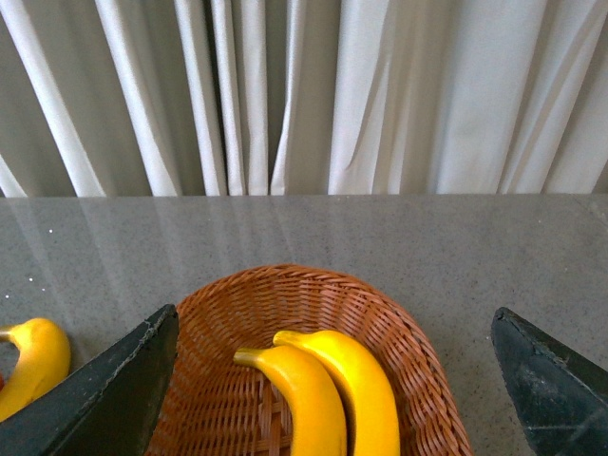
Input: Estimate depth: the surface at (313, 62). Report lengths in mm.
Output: 523 millimetres
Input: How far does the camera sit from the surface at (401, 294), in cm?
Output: 43.0 centimetres
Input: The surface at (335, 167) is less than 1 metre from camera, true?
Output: Yes
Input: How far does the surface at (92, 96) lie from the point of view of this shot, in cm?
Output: 57.7 centimetres
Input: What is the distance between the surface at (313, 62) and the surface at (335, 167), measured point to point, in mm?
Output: 157 millimetres
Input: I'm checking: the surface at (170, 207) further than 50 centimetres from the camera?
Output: Yes
